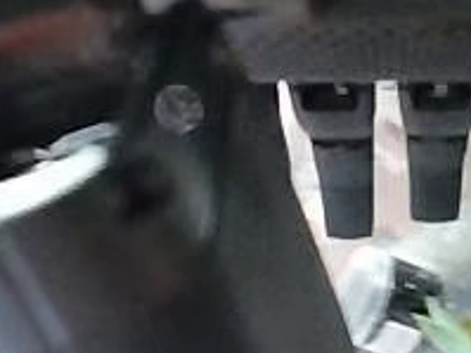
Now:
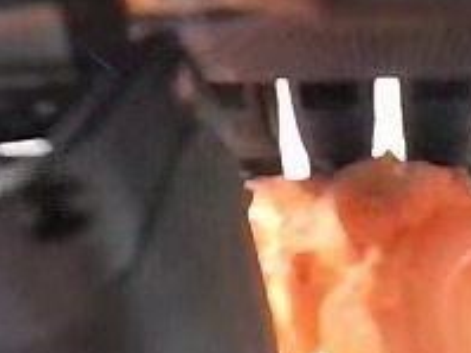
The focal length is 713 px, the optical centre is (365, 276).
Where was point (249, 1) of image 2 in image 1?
on the gripper
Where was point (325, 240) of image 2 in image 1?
out of view
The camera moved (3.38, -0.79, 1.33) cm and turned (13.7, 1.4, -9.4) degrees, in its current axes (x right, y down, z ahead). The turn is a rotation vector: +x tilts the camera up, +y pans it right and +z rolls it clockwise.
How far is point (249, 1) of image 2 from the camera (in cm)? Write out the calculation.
Match in image 1: it moves with the camera, so can't triangulate
Depth by eye ≈ 6.0 cm
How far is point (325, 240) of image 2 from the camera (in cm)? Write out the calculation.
Match in image 1: out of view, so can't triangulate
Depth by eye ≈ 10.6 cm
